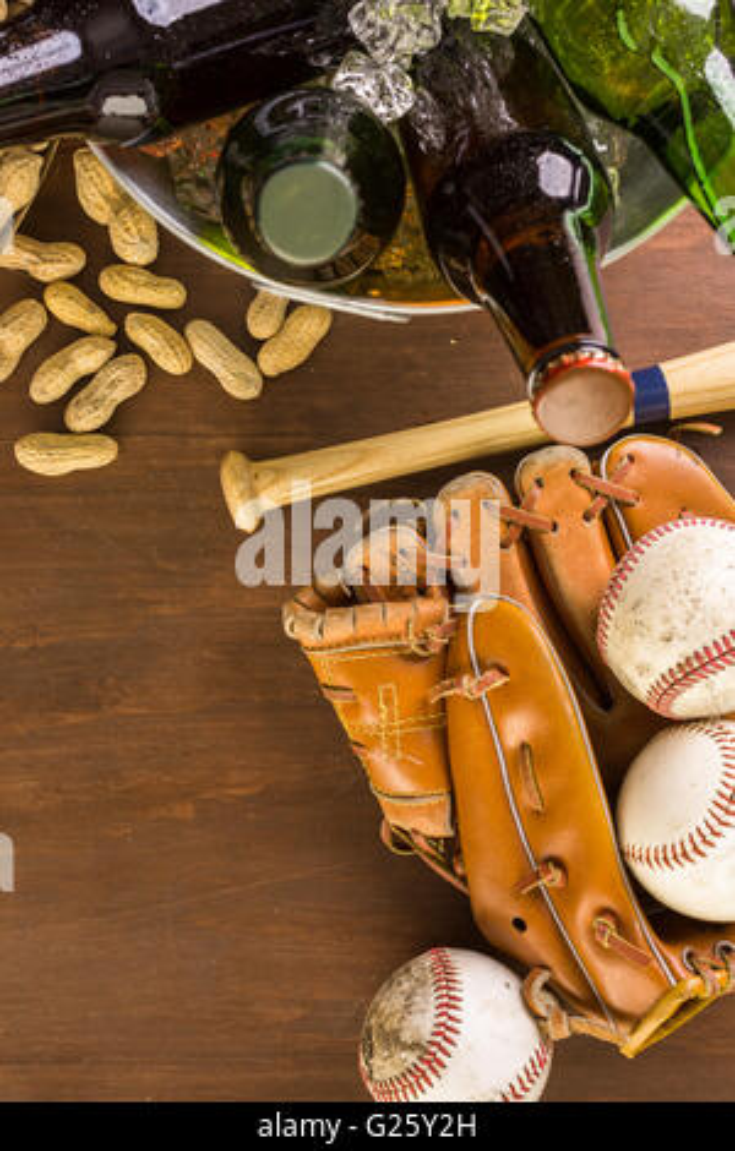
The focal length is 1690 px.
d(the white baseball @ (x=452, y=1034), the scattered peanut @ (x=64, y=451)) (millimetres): 297
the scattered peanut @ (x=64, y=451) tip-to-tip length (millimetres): 44
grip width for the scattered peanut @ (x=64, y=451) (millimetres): 17
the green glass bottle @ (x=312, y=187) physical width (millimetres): 62
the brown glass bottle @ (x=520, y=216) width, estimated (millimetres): 60
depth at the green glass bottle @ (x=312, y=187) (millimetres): 513
